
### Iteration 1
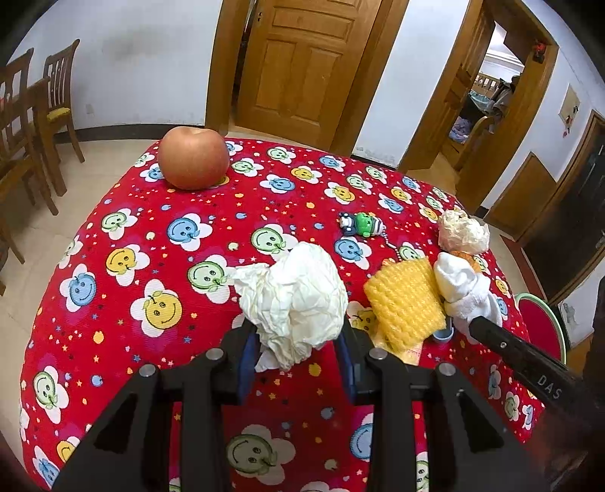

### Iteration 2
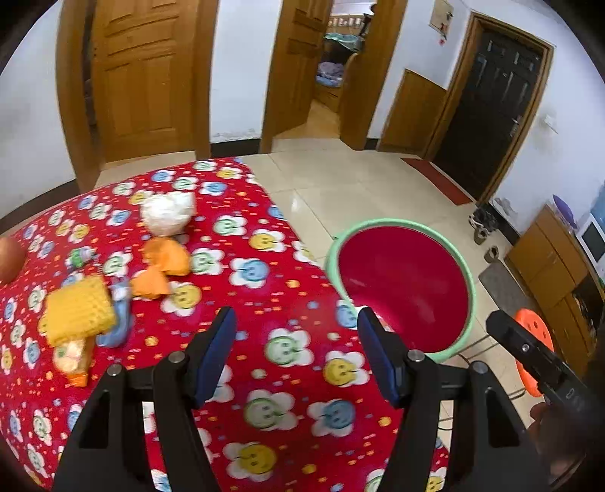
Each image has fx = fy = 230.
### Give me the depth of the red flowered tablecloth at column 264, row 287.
0.222 m

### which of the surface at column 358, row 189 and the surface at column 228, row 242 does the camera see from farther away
the surface at column 358, row 189

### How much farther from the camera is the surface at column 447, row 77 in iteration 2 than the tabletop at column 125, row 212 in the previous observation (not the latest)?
1.330 m

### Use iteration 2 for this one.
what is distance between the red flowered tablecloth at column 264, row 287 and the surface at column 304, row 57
2.097 m

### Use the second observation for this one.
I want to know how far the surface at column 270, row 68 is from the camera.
1.083 m

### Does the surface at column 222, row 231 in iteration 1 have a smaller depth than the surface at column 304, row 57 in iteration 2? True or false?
true

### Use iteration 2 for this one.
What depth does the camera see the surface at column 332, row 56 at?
2.855 m

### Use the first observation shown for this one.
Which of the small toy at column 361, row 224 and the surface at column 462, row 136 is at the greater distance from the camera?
the surface at column 462, row 136

